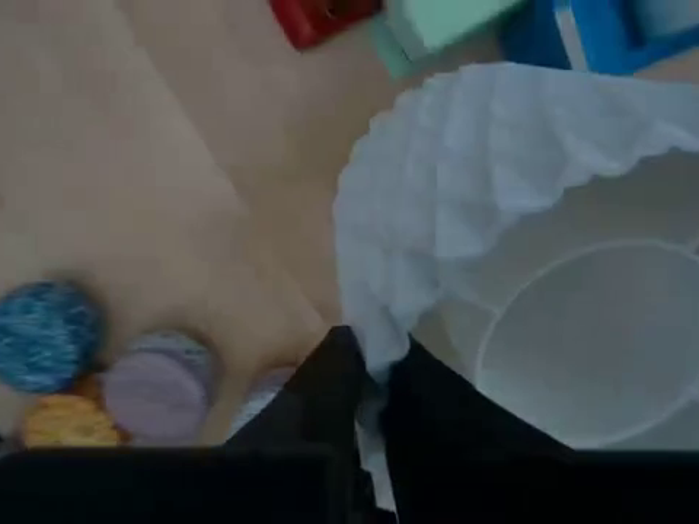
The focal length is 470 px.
How far is the spot at pixel x=152, y=422 from the spot at pixel x=224, y=329 (cm)? Answer in JSON.
=> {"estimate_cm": 6.7}
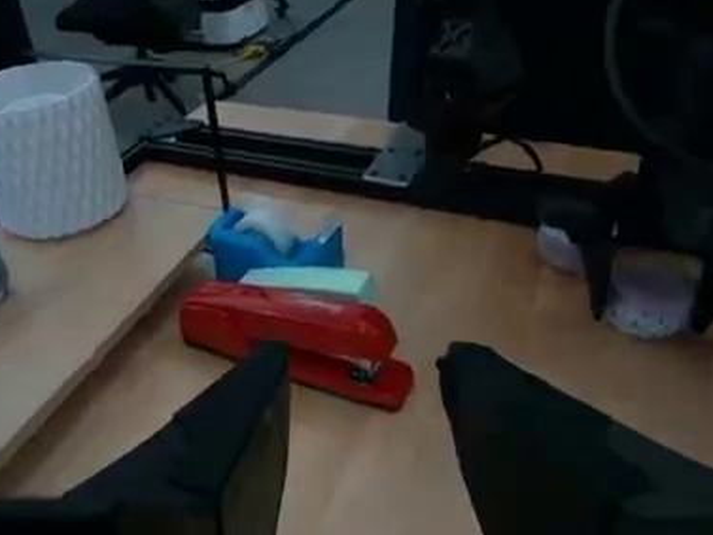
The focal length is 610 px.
How far is the spot at pixel x=207, y=188 from the spot at pixel x=428, y=327 (cm)? Answer in JSON.
=> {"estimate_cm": 32.2}
